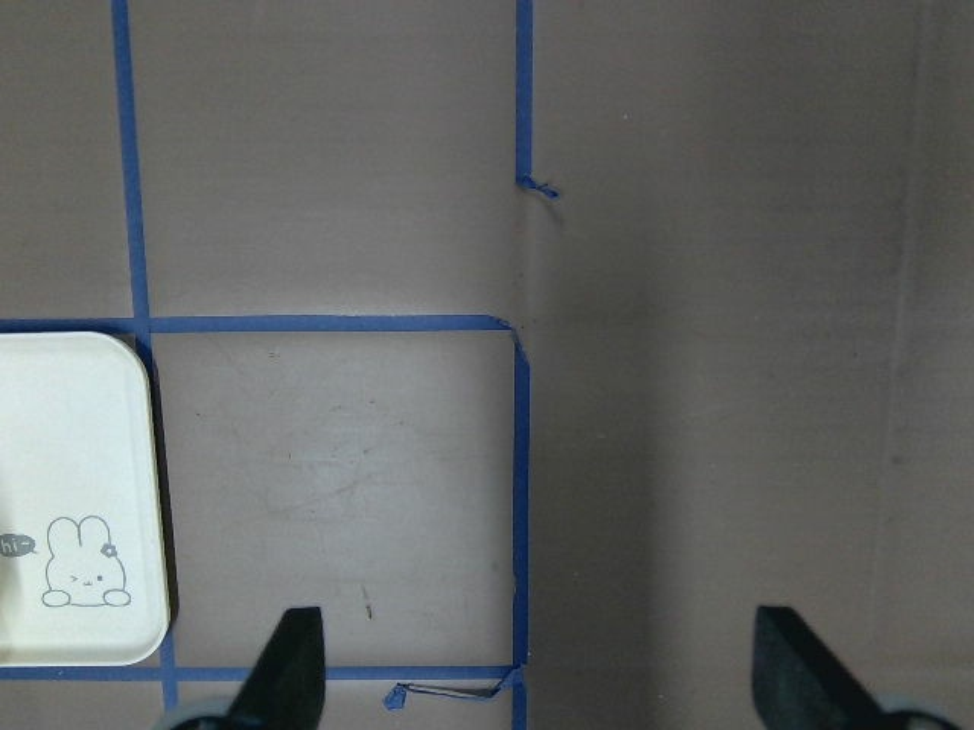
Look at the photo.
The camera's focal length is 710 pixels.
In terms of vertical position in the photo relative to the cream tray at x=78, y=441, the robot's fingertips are further down.
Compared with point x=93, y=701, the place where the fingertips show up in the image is higher.
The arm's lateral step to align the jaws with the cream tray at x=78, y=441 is 28.2cm to the left.
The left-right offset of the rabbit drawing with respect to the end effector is 28.8cm to the left.
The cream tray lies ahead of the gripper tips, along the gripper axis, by 29.4cm.
